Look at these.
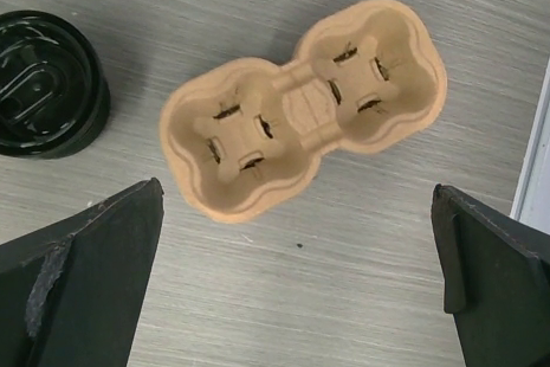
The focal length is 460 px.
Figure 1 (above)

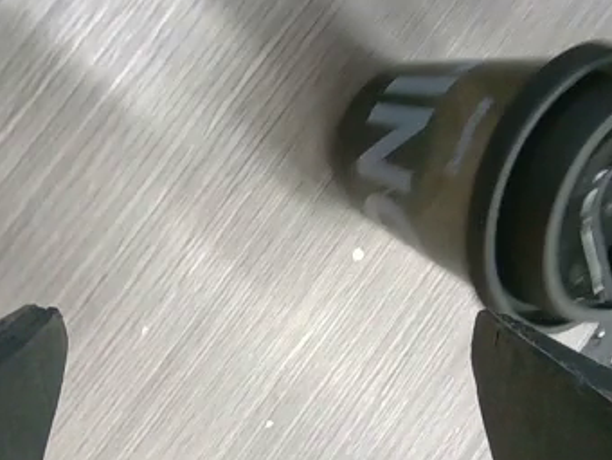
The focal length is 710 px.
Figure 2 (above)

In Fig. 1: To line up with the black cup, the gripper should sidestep left.
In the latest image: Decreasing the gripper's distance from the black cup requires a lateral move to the right.
